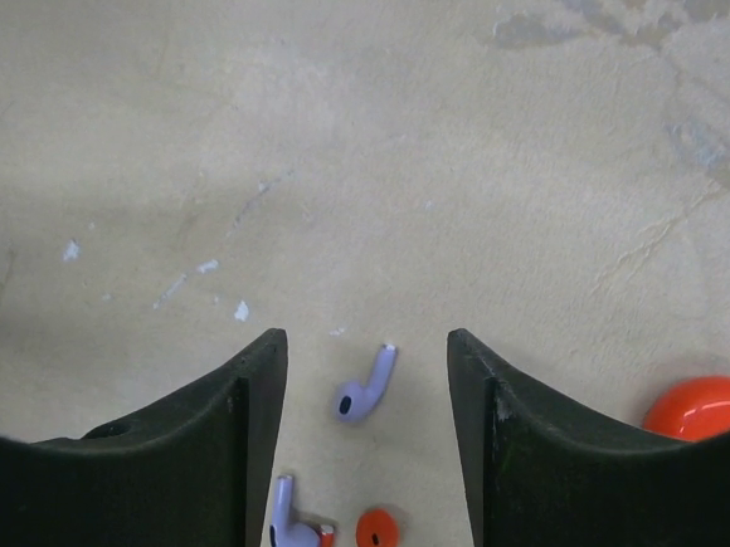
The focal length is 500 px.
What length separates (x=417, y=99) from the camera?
190mm

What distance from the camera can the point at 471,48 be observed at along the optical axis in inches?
7.46

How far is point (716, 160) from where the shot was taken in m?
0.184

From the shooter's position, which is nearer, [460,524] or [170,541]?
[170,541]

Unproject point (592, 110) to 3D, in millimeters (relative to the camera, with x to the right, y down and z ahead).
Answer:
(86, -62, 187)

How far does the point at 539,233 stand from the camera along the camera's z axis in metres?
0.185

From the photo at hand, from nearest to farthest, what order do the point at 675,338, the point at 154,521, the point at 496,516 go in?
the point at 154,521
the point at 496,516
the point at 675,338

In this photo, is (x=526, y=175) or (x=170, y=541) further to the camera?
(x=526, y=175)

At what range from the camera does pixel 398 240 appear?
18.7cm

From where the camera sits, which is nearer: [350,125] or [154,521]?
[154,521]

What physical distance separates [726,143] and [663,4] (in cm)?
5.8

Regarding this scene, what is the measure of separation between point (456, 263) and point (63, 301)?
0.500 feet

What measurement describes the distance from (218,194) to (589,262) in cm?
14.3

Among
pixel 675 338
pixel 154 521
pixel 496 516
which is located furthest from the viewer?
pixel 675 338

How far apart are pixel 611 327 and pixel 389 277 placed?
0.279 ft

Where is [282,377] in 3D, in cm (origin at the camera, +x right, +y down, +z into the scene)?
(-2.3, 2.9, 13.7)

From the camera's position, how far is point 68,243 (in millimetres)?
193

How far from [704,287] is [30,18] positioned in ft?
0.920

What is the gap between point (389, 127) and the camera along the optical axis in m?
0.189

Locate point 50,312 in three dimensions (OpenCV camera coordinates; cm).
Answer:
(-12.2, 1.5, 19.2)

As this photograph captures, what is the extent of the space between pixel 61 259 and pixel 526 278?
7.07 inches

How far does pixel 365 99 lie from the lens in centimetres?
19.0

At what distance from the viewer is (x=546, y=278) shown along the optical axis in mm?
184
